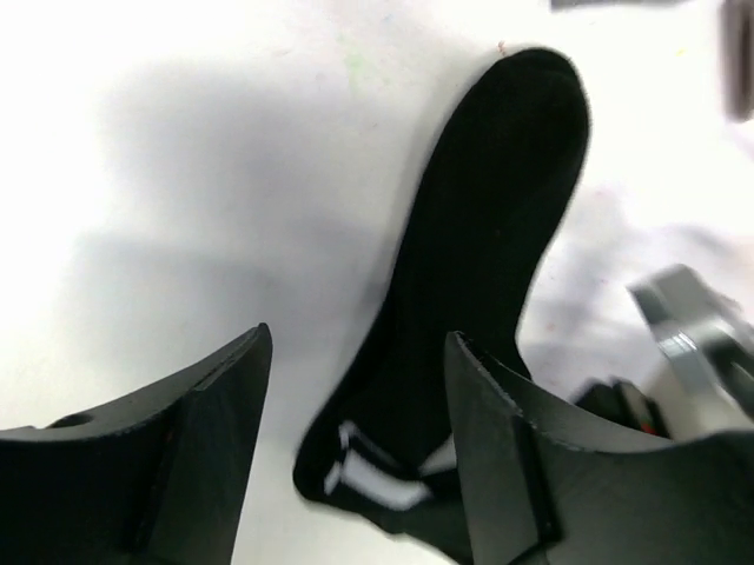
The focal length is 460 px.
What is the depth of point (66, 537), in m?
0.058
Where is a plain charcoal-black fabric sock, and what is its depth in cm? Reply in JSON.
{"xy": [501, 175], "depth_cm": 20.8}
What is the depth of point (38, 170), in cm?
13.8
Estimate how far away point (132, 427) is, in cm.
7.0
